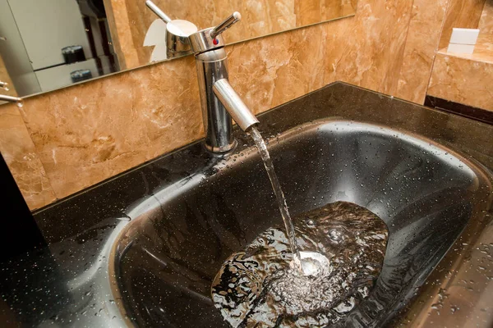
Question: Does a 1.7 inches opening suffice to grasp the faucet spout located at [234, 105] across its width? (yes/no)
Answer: yes

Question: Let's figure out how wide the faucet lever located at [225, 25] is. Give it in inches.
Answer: Approximately 0.5 inches.

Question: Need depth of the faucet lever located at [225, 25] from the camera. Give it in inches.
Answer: The camera is 23.7 inches from the faucet lever located at [225, 25].

